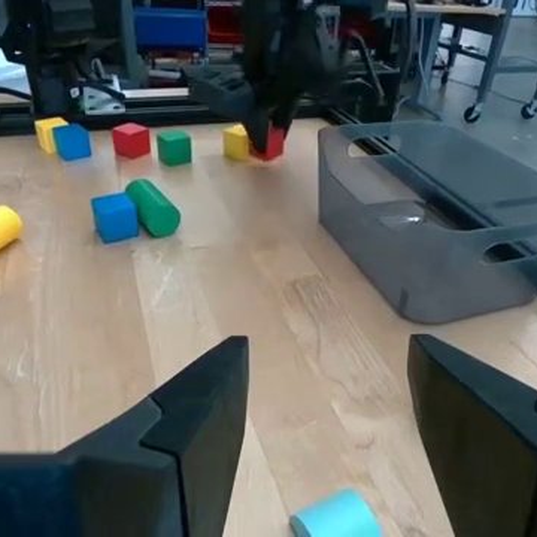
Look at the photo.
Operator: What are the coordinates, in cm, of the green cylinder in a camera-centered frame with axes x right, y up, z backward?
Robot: (-10.4, 4.7, -40.8)
